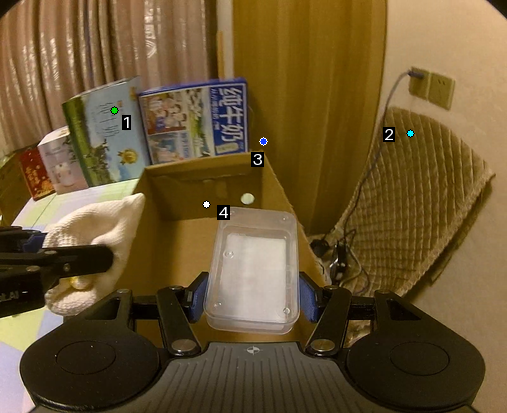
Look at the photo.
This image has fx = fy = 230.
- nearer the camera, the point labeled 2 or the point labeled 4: The point labeled 4
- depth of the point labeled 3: 28.7 inches
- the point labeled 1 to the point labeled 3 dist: 18.1 inches
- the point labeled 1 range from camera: 18.5 inches
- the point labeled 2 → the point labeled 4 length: 22.7 inches
